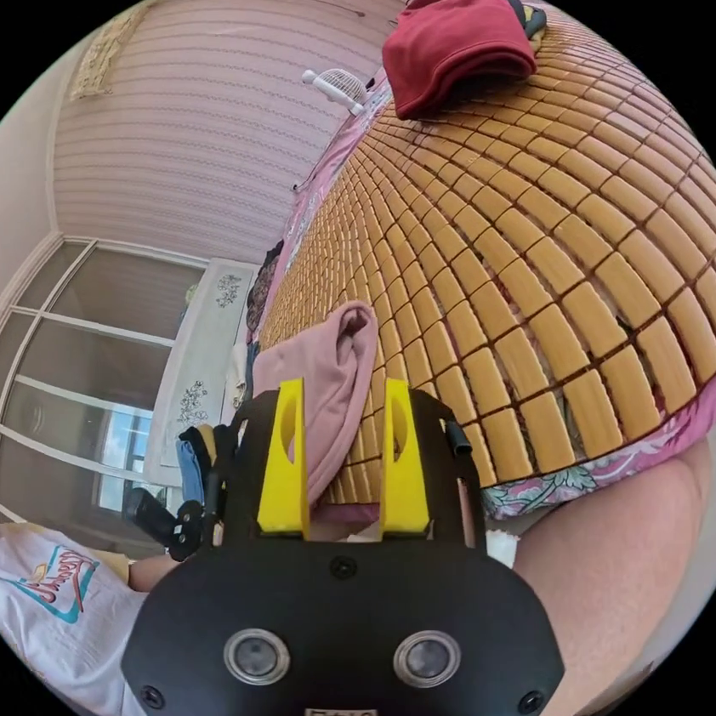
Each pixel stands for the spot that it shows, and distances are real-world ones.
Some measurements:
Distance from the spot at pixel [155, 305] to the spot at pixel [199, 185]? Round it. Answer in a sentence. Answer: The distance from the spot at pixel [199, 185] to the spot at pixel [155, 305] is 102 cm.
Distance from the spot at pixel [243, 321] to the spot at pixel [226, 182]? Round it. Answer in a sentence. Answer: The distance from the spot at pixel [226, 182] to the spot at pixel [243, 321] is 111 cm.
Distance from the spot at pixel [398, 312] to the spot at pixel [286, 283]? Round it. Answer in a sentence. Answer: The distance from the spot at pixel [286, 283] to the spot at pixel [398, 312] is 70 cm.
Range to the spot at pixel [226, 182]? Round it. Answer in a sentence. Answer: The camera is separated from the spot at pixel [226, 182] by 137 cm.
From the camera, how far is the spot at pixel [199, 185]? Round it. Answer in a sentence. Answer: The z-distance from the camera to the spot at pixel [199, 185] is 132 cm.
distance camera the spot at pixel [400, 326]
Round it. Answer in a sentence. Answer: From where the picture was taken, the spot at pixel [400, 326] is about 21 cm away.
